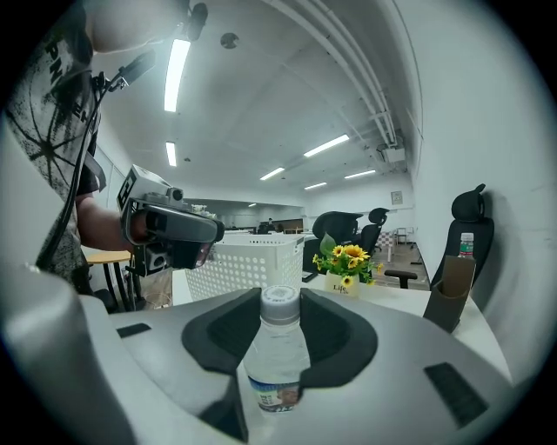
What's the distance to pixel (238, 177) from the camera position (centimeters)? Roughly 539.5cm.
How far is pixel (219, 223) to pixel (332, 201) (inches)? Roughly 259.6in in a straight line.
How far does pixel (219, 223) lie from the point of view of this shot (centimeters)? Somewhere near 14.5cm.
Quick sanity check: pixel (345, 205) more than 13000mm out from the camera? no
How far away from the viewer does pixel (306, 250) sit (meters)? Estimated at 0.698m.
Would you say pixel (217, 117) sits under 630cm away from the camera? yes
